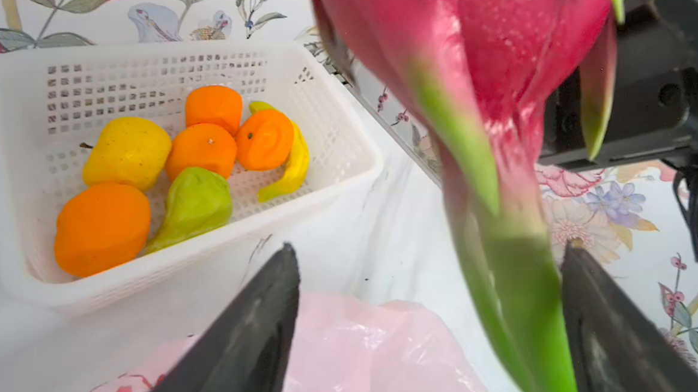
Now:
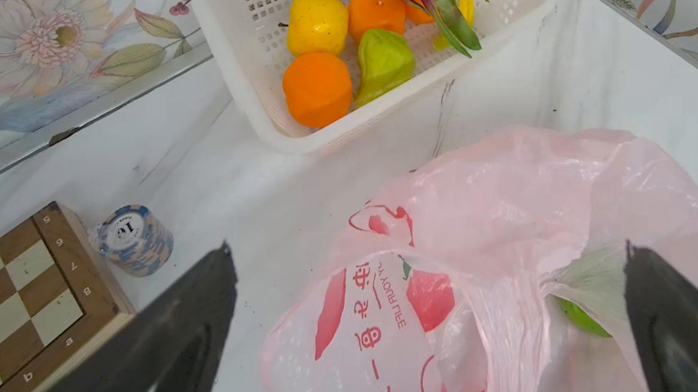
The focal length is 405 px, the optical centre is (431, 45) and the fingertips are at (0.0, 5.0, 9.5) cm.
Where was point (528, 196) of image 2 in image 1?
[310, 366]
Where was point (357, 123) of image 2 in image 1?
[138, 274]
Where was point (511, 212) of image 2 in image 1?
[290, 387]
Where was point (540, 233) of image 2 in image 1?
out of view
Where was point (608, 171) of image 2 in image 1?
[391, 341]
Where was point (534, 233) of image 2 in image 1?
out of view
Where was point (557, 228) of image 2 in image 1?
out of view
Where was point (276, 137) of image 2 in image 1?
[23, 281]
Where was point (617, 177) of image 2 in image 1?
[399, 349]
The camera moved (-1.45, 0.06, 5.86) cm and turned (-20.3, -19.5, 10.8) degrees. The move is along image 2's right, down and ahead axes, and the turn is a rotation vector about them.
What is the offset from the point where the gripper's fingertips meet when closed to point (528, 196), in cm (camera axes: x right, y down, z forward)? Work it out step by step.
Same point in image 1: (310, 366)
Lens distortion: small, but non-square pixels can throw off triangulation
Depth ≈ 28.6 cm
Right of the camera ≈ 6.8 cm
Down from the camera ≈ 10.0 cm
From the fingertips = (right, down, depth) − fingertips = (6.8, 10.0, 28.6) − (0.0, 5.0, 9.5) = (6.8, 5.0, 19.1) cm
Between the fingers? no
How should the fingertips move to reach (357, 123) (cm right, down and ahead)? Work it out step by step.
Same point in image 1: (138, 274)
Lens distortion: small
Without the rotation = (138, 274) rotated by (20.3, 19.5, -10.8) degrees = (356, 119)
Parallax in y = 119 − 123 = -4 px, too small to triangulate
Depth ≈ 34.3 cm
Right of the camera ≈ -6.3 cm
Down from the camera ≈ 6.2 cm
From the fingertips = (right, down, depth) − fingertips = (-6.3, 6.2, 34.3) − (0.0, 5.0, 9.5) = (-6.3, 1.2, 24.8) cm
Between the fingers? no
